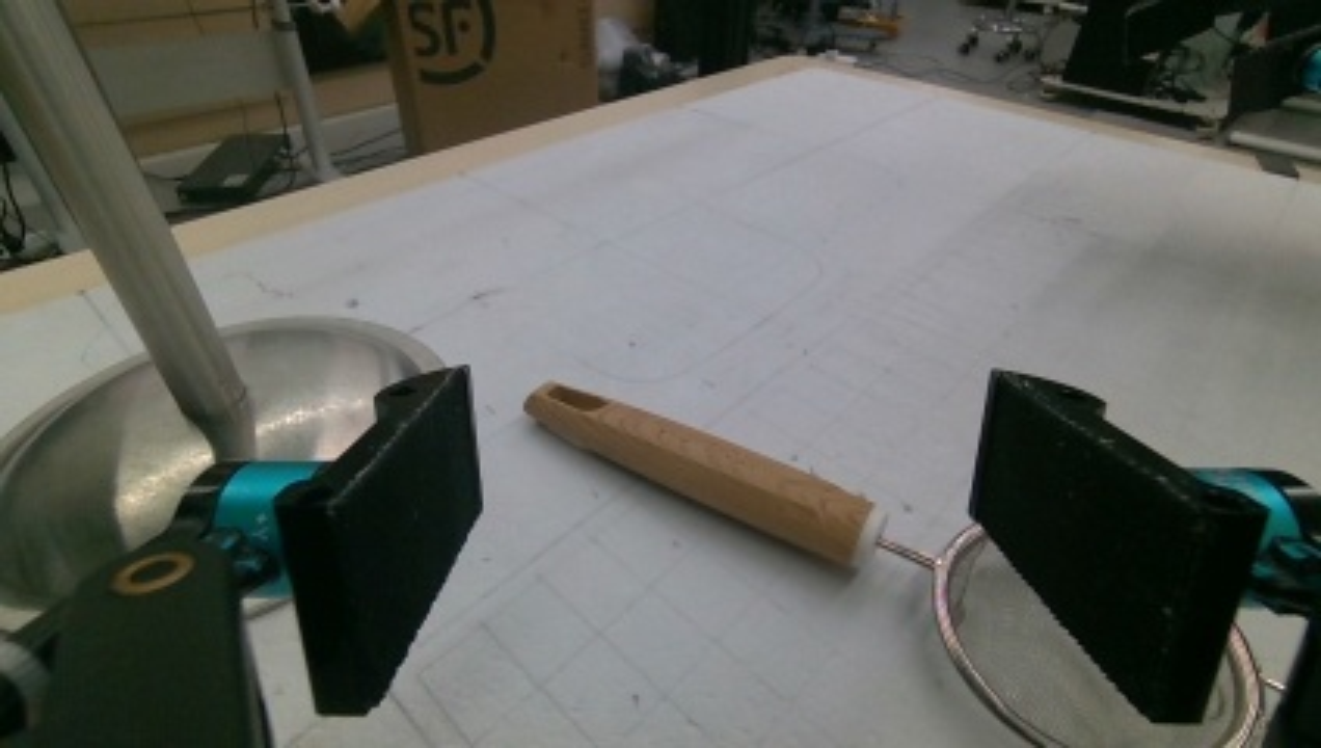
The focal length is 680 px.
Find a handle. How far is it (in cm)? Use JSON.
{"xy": [702, 472], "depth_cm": 20.1}
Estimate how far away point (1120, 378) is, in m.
0.273
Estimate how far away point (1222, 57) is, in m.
2.795
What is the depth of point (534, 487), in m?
0.216
